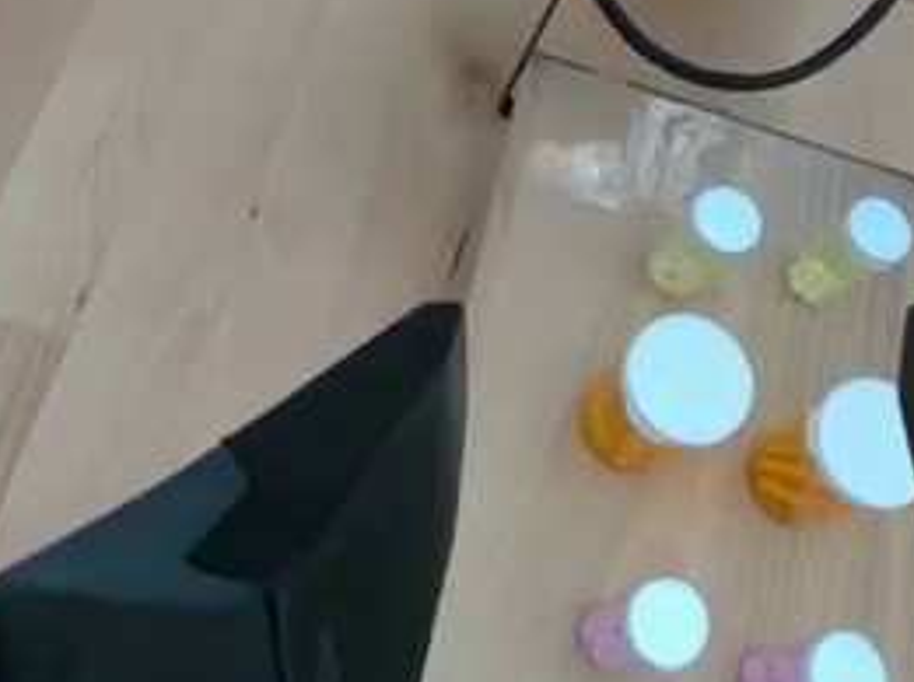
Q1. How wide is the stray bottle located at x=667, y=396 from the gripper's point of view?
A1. That'd be about 4.0 cm.

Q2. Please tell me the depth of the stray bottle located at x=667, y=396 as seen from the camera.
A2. Its depth is about 37.5 cm.

